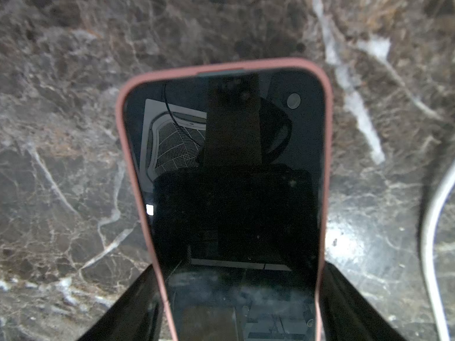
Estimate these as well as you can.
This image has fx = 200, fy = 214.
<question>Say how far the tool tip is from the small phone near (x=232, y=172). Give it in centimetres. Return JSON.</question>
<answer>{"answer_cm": 4.7}</answer>
